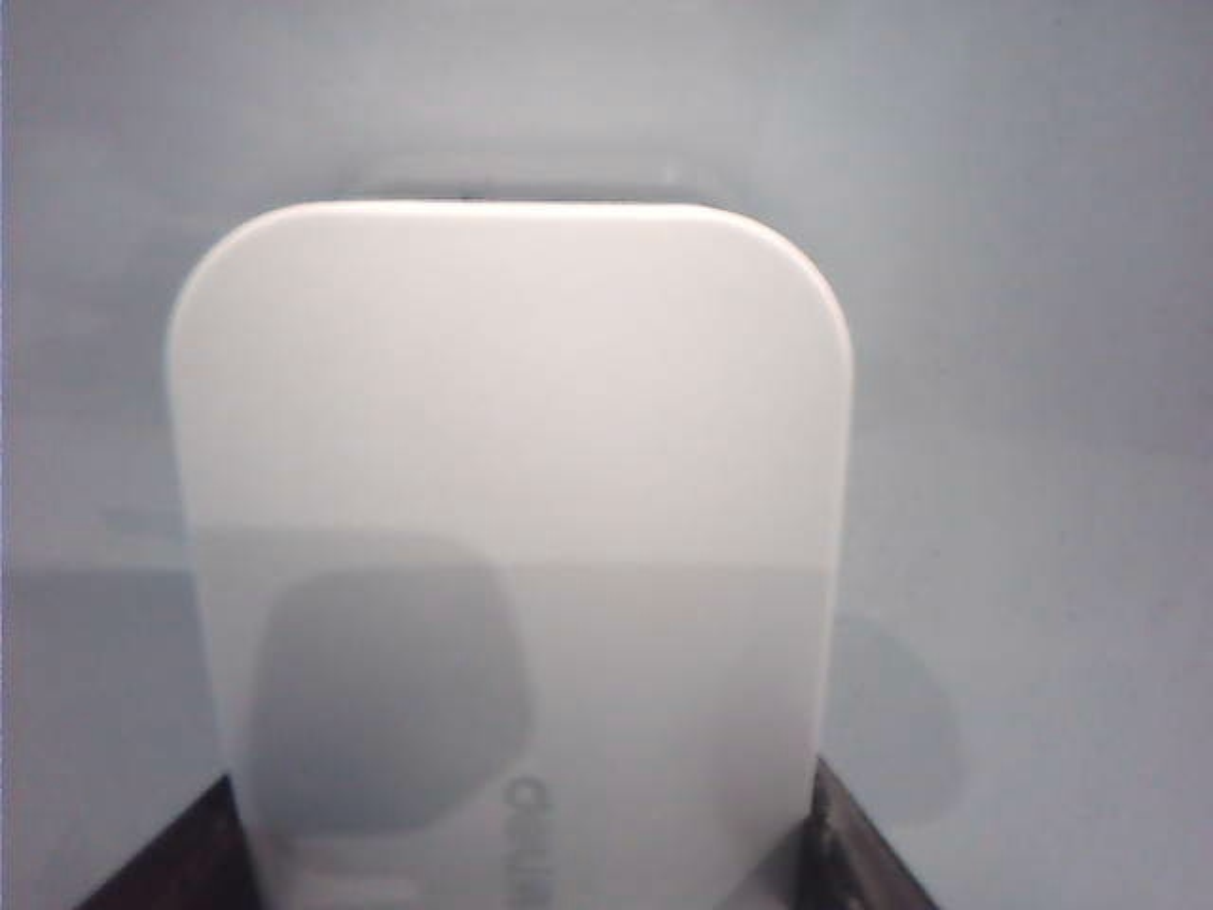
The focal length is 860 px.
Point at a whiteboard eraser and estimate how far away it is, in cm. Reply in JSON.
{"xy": [514, 550], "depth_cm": 8.3}
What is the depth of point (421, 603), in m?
0.08
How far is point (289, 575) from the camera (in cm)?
8.2
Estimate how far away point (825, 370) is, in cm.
8.1
